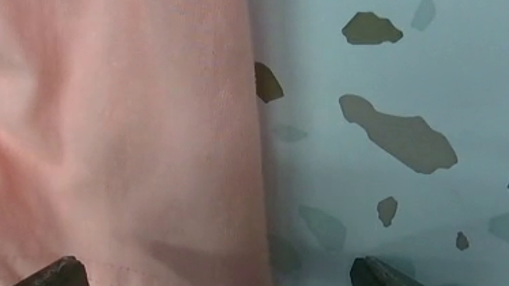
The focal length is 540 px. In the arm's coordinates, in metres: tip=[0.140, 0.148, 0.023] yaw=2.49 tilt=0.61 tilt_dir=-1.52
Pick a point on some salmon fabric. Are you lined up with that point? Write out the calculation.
Salmon fabric: pixel (17, 83)
Spot straight below the gripper: (228, 257)
Error right in the picture ≈ -0.063 m
Error up in the picture ≈ 0.046 m
Picture right, in the arm's axes = (cos(yaw), sin(yaw)) = (cos(2.49), sin(2.49)) = (-0.795, 0.606)
Picture up, in the arm's axes = (-sin(yaw), cos(yaw)) = (-0.606, -0.795)
Move = error right * picture right + error up * picture up = -0.063 * (-0.795, 0.606) + 0.046 * (-0.606, -0.795) = (0.022, -0.075) m
Goal = tip + move = (0.140, 0.148) + (0.022, -0.075) = (0.162, 0.073) m
Distance to move = sqrt(0.022^2 + (-0.075)^2) = 0.078 m
Lined up (within 0.02 m)? 0.078 >= 0.02, so no
